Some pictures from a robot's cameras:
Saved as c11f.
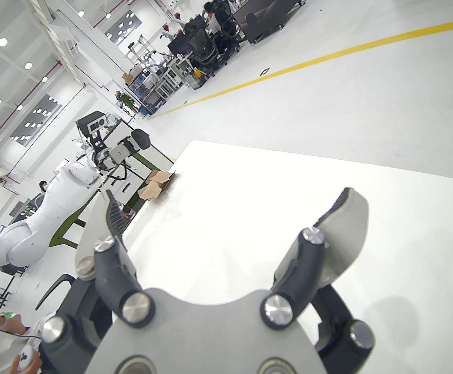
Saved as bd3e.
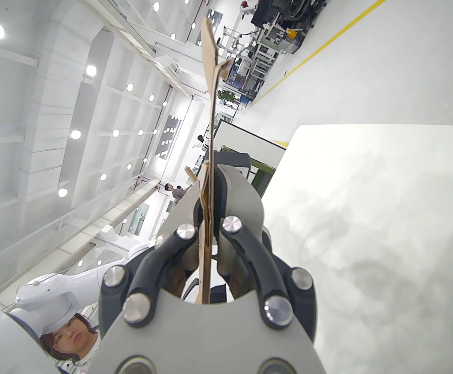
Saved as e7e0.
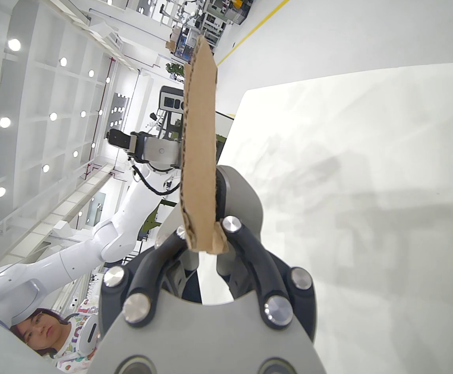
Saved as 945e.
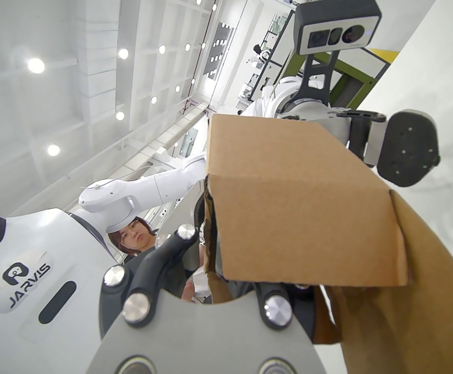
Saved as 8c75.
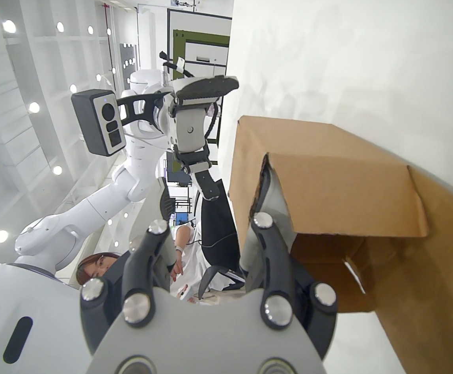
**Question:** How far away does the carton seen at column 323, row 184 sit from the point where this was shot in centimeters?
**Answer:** 8.2 cm

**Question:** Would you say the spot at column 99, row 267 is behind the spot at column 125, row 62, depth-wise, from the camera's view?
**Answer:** no

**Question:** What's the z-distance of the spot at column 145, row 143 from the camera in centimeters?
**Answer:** 38.4 cm

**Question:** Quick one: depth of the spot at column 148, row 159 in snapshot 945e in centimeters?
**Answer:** 498.3 cm

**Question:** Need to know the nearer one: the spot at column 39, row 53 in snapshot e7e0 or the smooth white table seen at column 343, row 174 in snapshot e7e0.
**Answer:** the smooth white table seen at column 343, row 174 in snapshot e7e0

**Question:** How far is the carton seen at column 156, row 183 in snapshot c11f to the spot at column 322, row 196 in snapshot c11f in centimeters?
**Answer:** 56.1 cm

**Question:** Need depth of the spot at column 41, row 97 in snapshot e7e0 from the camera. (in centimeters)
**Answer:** 343.9 cm

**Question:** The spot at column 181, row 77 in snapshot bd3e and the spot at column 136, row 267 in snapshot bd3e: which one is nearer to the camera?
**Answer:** the spot at column 136, row 267 in snapshot bd3e

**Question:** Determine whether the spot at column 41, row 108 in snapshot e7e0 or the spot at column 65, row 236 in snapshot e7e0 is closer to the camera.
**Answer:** the spot at column 41, row 108 in snapshot e7e0

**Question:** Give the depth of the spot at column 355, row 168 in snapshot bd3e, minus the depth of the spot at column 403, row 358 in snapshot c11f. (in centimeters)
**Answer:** 14.4 cm

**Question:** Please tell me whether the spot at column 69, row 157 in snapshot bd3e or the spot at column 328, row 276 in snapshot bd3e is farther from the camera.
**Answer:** the spot at column 69, row 157 in snapshot bd3e

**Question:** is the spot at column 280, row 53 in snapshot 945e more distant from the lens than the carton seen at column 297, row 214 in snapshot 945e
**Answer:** yes

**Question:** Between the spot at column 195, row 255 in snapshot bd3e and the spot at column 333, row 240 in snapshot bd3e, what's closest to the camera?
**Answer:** the spot at column 195, row 255 in snapshot bd3e

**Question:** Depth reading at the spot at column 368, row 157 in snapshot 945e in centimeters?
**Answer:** 16.8 cm

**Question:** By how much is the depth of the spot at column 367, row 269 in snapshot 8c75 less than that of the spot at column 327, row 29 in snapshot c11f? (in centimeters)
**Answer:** 180.5 cm

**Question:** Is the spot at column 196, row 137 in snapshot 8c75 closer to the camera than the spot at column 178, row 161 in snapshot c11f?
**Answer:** yes

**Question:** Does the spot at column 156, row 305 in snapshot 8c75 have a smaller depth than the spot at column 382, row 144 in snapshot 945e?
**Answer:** yes

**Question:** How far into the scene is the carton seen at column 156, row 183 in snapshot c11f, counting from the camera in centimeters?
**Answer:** 68.3 cm

